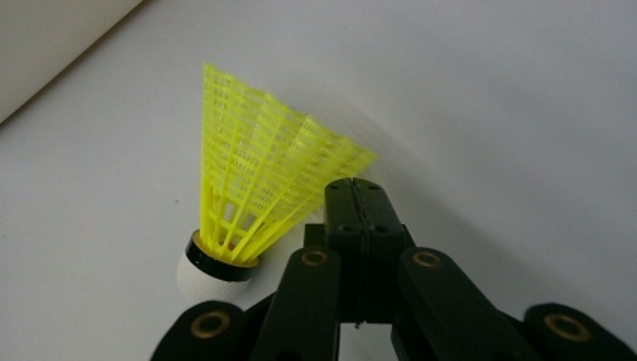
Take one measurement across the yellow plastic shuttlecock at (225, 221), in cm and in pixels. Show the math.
True span: about 6.8 cm
Opposite edges: (185, 292), (290, 110)
Span in the image = sqrt((290 - 185)^2 + (292 - 110)^2) = 210 px
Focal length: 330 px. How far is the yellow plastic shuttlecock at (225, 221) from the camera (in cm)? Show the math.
Depth = focal length * true span / span in the image = 330 * 6.8 / 210 = 10.7 cm
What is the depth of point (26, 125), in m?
0.199
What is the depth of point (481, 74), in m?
0.135
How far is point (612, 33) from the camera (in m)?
0.126
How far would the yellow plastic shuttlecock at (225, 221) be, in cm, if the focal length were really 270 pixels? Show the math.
Depth = focal length * true span / span in the image = 270 * 6.8 / 210 = 8.7 cm
